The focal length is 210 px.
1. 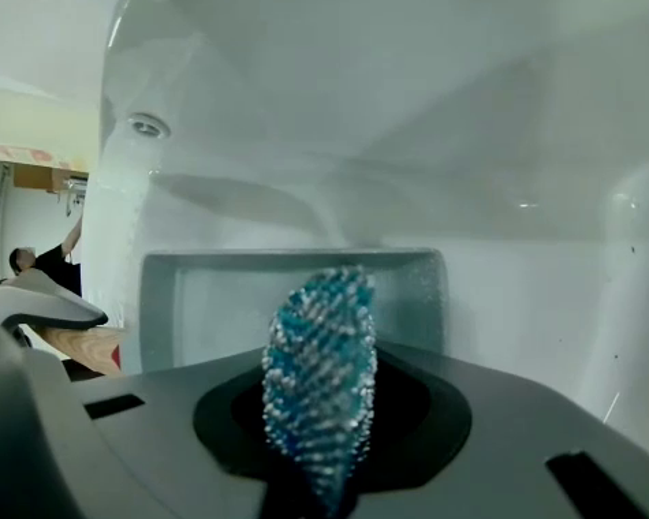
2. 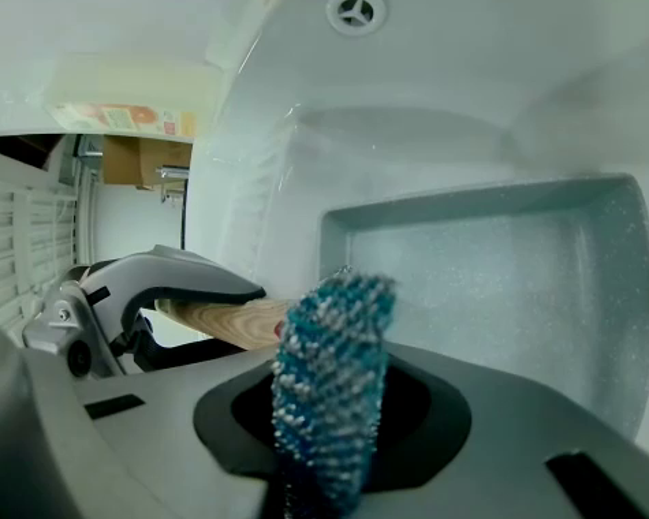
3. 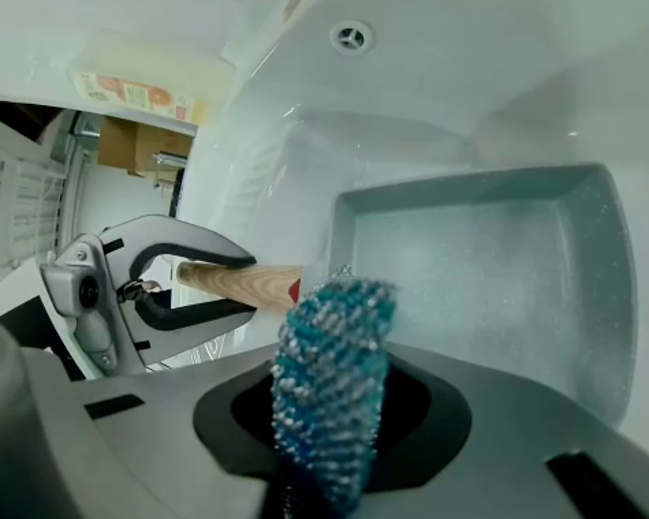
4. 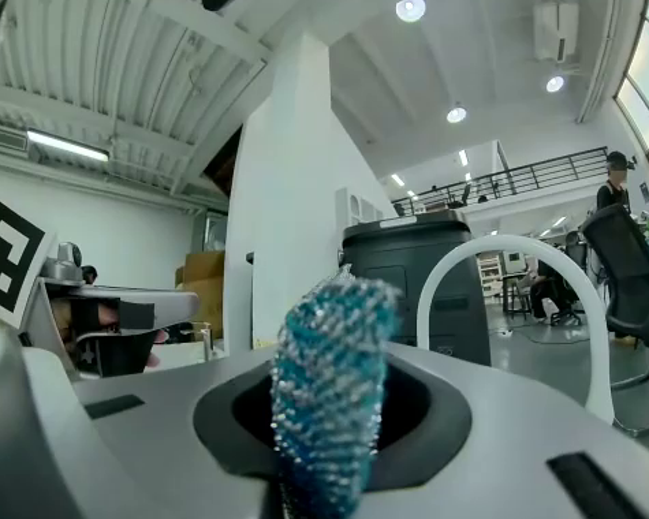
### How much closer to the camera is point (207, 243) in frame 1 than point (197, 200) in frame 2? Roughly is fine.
4 inches

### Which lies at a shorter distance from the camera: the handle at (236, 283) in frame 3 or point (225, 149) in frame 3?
the handle at (236, 283) in frame 3

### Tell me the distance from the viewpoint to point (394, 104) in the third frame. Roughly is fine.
5 inches

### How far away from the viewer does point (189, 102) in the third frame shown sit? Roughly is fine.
8 inches

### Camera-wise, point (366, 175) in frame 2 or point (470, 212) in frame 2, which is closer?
point (470, 212) in frame 2

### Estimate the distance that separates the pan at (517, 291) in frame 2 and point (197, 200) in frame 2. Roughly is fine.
16 inches

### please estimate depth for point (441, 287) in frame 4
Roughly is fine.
25 inches

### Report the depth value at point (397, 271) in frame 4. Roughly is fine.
28 inches

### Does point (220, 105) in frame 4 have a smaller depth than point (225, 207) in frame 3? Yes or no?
no

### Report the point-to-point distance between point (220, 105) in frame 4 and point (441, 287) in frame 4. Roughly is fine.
90 inches

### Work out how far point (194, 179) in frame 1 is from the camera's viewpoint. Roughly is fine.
6 inches

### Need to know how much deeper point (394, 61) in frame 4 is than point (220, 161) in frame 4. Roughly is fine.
31 inches

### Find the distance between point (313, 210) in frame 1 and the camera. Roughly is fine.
6 inches

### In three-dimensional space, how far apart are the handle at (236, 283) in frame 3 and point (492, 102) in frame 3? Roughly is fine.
9 inches

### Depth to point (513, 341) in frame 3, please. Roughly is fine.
5 inches

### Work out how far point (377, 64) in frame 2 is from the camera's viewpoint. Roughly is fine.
3 inches

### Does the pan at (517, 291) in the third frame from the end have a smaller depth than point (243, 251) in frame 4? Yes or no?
yes

